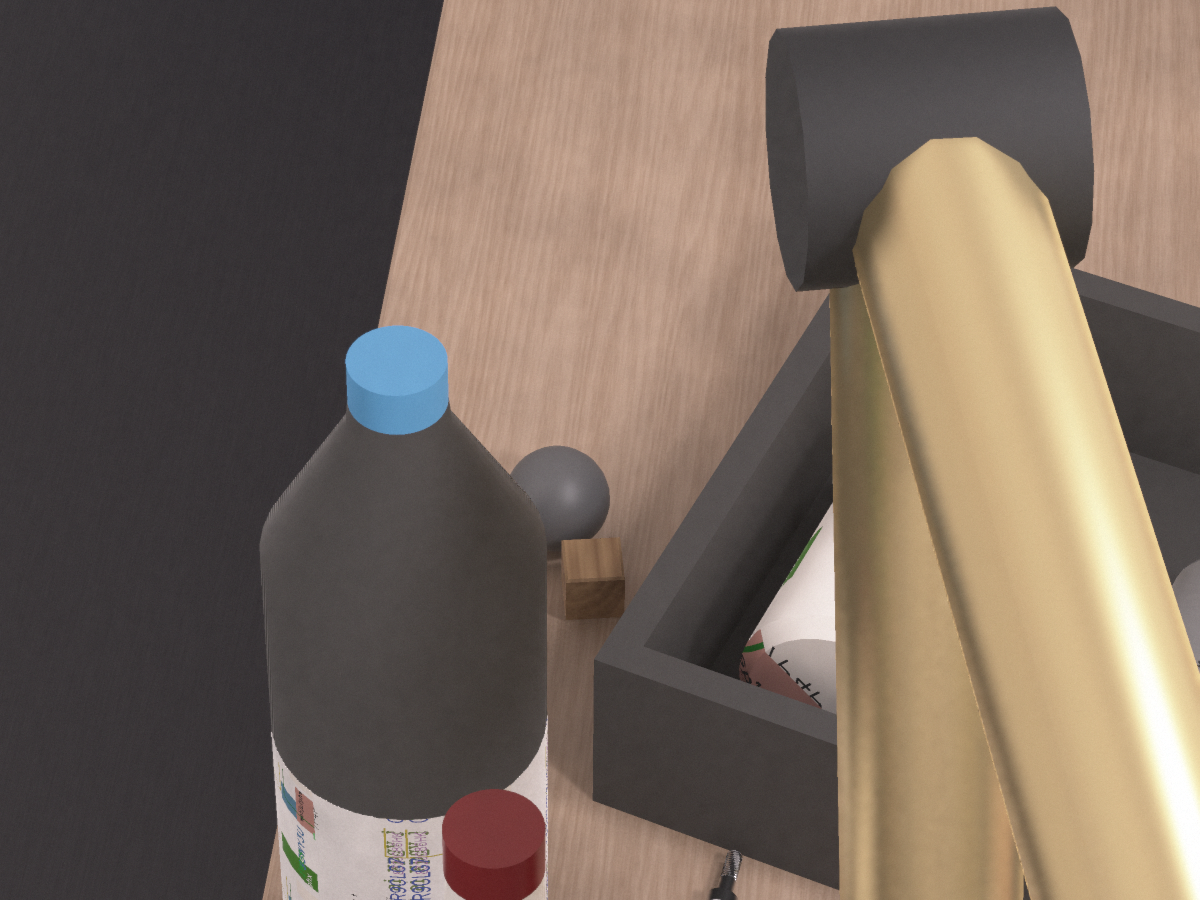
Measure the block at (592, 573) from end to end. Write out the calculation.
Actual size ≈ 2.9 cm
Edges: (590, 539), (595, 618)
Apparent size = √((595 - 590)² + (618 - 539)²) = 79 px
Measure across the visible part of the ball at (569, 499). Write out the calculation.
Actual size ≈ 3.8 cm
Edges: (544, 447), (588, 538)
Apparent size = √((588 - 544)² + (538 - 447)²) = 101 px
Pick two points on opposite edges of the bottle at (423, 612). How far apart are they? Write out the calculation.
Actual size ≈ 8.6 cm
Edges: (264, 613), (546, 612)
Apparent size = √((546 - 264)² + (613 - 612)²) = 282 px
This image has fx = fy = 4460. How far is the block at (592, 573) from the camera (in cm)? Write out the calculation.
Distance from the camera = focal length · actual size / apparent size = 4460 · 2.9 / 79 = 163.7 cm
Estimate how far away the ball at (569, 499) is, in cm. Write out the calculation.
Distance from the camera = focal length · actual size / apparent size = 4460 · 3.8 / 101 = 167.8 cm
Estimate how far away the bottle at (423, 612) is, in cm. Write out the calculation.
Distance from the camera = focal length · actual size / apparent size = 4460 · 8.6 / 282 = 136.0 cm
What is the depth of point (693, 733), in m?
1.550
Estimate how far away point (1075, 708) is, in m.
1.081
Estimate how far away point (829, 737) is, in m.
1.522
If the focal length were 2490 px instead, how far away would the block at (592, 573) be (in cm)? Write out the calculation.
Distance from the camera = focal length · actual size / apparent size = 2490 · 2.9 / 79 = 91.4 cm
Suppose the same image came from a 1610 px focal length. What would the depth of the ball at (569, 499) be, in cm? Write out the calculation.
Distance from the camera = focal length · actual size / apparent size = 1610 · 3.8 / 101 = 60.6 cm
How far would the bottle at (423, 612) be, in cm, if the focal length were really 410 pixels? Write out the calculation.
Distance from the camera = focal length · actual size / apparent size = 410 · 8.6 / 282 = 12.5 cm
